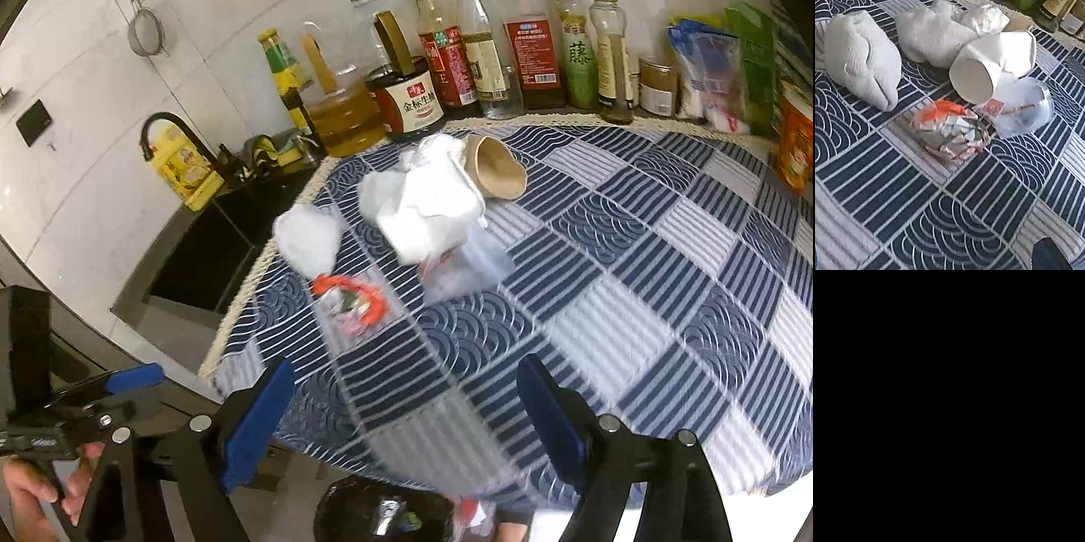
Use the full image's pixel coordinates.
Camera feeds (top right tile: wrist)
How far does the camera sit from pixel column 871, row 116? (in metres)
The depth is 0.266 metres.
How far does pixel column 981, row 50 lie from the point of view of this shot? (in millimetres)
The camera is 296 millimetres from pixel column 981, row 50.
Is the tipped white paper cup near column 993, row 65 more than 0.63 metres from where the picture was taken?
no
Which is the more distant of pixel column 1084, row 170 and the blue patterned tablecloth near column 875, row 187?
Pixel column 1084, row 170 is further.
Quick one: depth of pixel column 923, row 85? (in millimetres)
It's about 317 millimetres away.
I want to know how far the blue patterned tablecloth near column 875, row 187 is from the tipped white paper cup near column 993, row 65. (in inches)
Roughly 6.2 inches.
